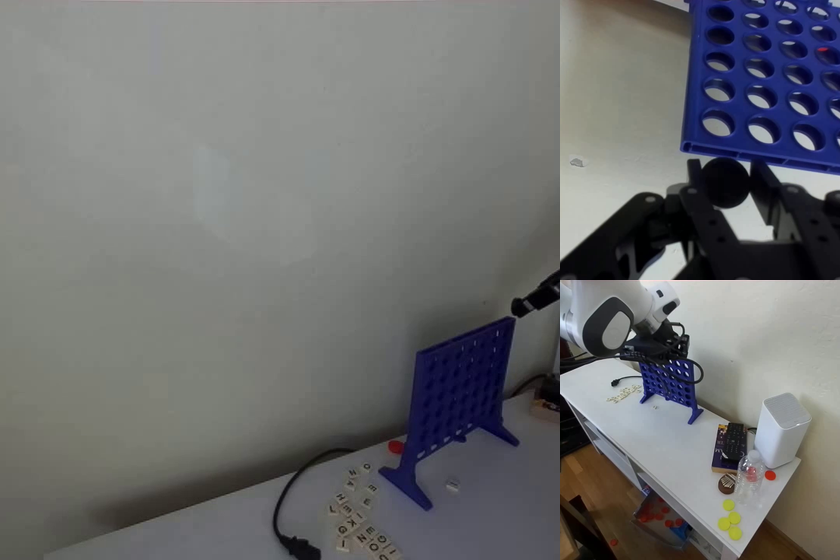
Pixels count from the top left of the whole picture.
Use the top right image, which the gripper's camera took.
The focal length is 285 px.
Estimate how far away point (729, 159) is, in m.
0.17
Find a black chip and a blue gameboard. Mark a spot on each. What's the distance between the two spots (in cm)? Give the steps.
Black chip: at (725, 188), depth ≈ 16.9 cm
Blue gameboard: at (818, 90), depth ≈ 23.1 cm
Offset in the image plane ≈ 11.0 cm
Depth offset = 23.1 - 16.9 = 6.2 cm
Straight-line distance = √(offset in the image plane² + depth offset²) = √(11.0² + 6.2²) = 12.6 cm
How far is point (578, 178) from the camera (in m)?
0.28
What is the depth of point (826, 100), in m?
0.23
